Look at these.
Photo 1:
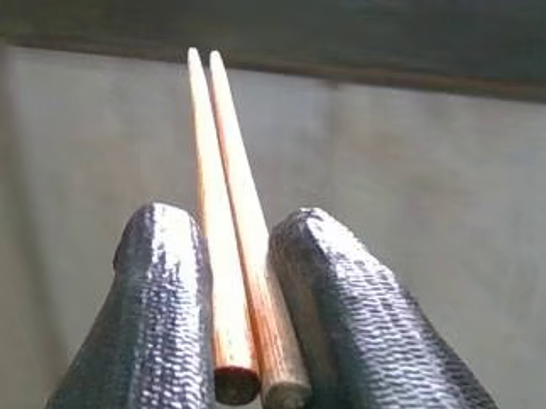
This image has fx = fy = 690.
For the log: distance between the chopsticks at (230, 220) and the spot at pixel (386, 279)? It's about 3.6 cm.
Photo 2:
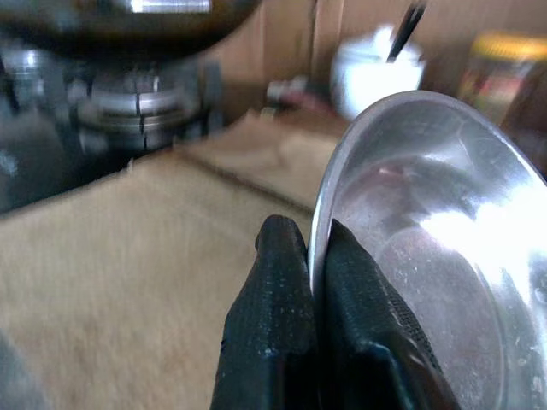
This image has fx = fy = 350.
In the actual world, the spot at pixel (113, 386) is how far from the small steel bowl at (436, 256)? approx 15.5 cm
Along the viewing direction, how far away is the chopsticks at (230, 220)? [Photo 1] Depth: 11.2 cm.
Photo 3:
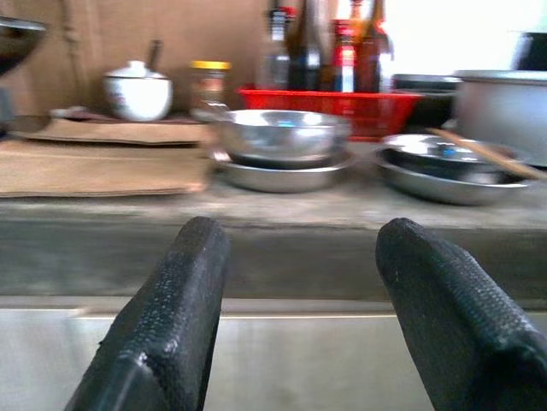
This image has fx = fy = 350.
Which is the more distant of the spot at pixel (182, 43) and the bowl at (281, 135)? Farther: the spot at pixel (182, 43)
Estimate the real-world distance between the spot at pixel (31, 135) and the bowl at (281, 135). Just about 36.6 cm.
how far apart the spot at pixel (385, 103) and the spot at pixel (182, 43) It comes to 43.3 cm.
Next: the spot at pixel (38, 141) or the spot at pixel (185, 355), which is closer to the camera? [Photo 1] Should be the spot at pixel (185, 355).
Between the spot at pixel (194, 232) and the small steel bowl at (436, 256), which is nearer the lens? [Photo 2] That would be the small steel bowl at (436, 256).
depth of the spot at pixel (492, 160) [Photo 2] I'd say 15.5 cm.
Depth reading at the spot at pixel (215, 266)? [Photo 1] 9.6 cm or so.
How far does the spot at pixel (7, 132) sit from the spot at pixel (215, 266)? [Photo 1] Looks like 78.0 cm.
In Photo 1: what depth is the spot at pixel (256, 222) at 11.2 cm from the camera.
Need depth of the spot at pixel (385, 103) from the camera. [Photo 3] Its depth is about 56.7 cm.
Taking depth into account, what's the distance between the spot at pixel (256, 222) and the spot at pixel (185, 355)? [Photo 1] I'd say 4.8 cm.
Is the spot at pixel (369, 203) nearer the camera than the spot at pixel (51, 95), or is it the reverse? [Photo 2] It looks like the spot at pixel (369, 203) is nearer.
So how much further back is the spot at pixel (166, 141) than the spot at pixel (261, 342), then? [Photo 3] My estimate is 16.1 cm.
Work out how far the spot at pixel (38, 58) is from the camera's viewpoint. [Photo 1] Its depth is about 73.5 cm.
